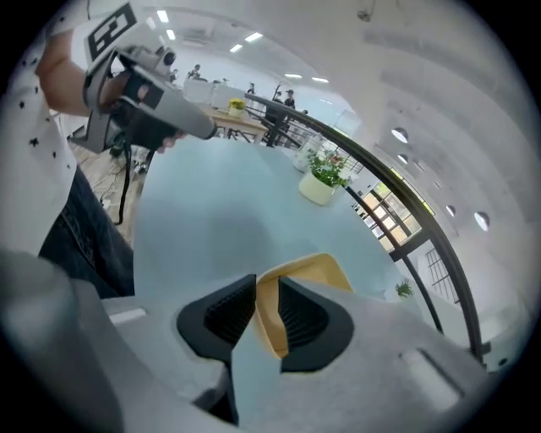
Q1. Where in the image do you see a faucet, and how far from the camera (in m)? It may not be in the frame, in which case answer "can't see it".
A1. can't see it

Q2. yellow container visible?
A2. Yep

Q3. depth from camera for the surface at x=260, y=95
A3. 3.663 meters

